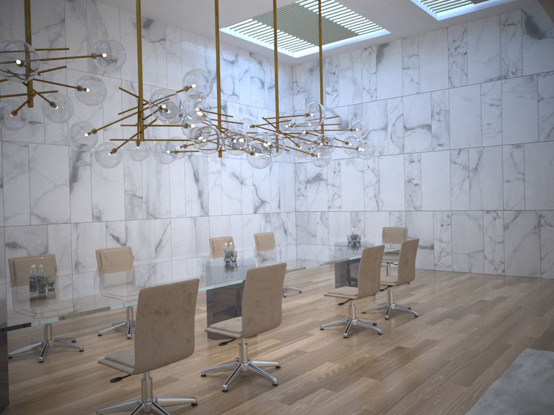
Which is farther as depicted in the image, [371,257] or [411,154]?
[411,154]

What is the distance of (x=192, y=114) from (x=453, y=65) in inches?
285

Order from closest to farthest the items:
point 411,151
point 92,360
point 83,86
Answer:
point 83,86
point 92,360
point 411,151

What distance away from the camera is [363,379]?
13.3 feet

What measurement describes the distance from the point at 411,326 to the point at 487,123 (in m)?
5.38

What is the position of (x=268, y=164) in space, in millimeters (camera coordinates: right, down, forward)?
(-94, -453, 5053)

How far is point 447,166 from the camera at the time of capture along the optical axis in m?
9.86

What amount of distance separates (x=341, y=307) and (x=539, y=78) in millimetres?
5762

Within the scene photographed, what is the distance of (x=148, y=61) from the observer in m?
8.94

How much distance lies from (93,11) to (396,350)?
23.6ft

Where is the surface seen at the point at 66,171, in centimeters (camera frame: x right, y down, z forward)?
(-338, -58, 770)

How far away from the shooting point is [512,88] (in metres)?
9.04

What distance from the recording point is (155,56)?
905cm

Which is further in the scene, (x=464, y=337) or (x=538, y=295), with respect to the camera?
(x=538, y=295)

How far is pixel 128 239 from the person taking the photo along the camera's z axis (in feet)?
28.1

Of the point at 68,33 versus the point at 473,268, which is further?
the point at 473,268

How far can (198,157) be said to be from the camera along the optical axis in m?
9.86

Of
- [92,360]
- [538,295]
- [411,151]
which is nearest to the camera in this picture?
[92,360]

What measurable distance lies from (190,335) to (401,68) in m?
8.72

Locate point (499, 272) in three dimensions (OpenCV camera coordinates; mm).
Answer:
(4294, 1250, 9275)

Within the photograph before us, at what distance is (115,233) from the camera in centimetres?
837

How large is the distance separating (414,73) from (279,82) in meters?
3.33

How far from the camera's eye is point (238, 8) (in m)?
8.61
